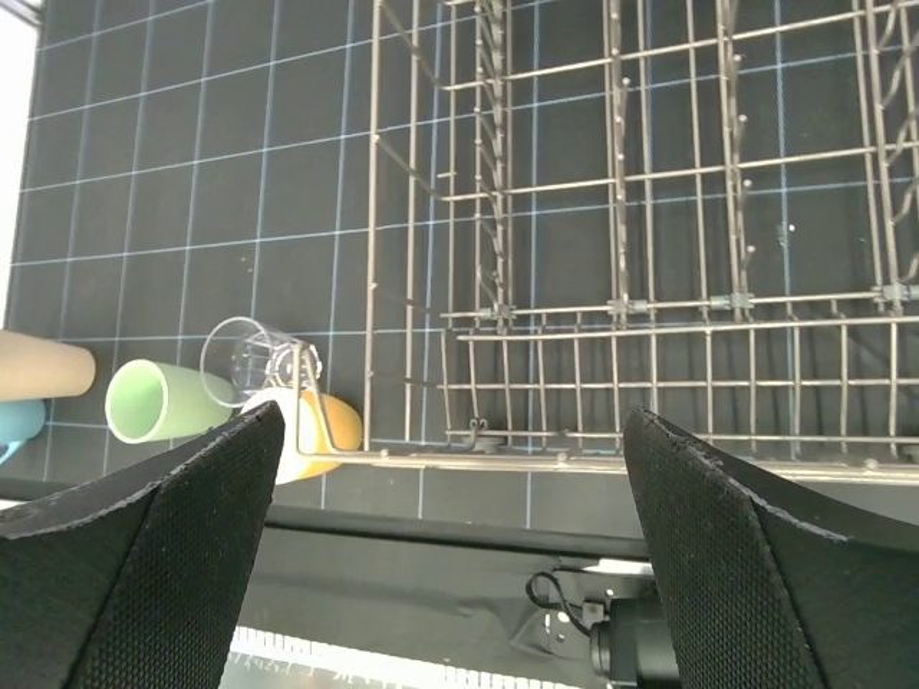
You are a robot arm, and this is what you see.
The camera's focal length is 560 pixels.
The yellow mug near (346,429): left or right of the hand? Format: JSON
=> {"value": "left"}
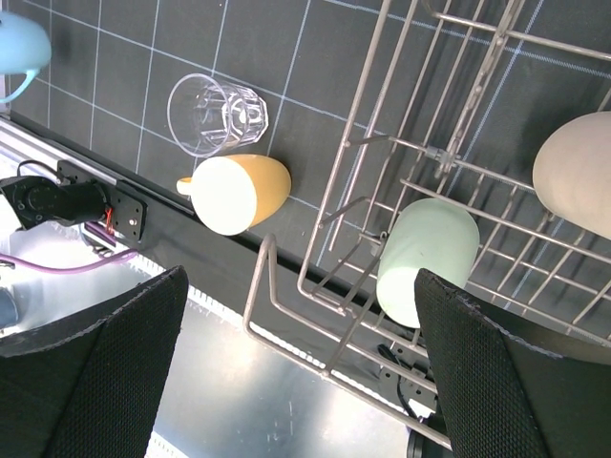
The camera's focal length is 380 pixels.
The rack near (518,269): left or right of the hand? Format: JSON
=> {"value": "right"}
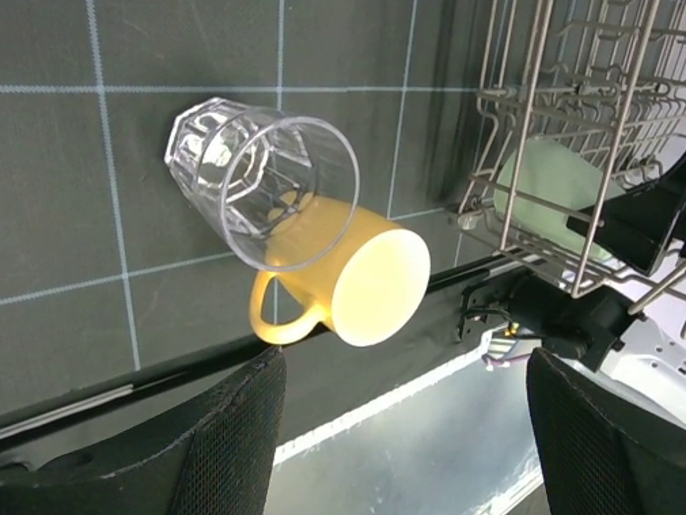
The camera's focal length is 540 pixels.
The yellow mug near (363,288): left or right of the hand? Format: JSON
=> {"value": "left"}
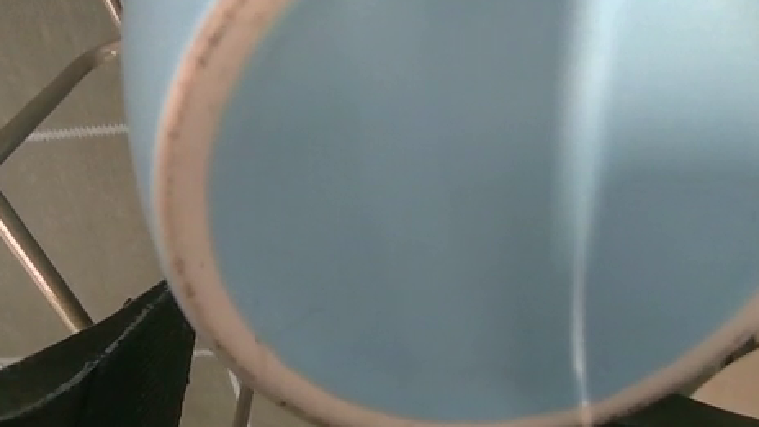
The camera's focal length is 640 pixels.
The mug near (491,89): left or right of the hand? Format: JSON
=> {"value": "right"}
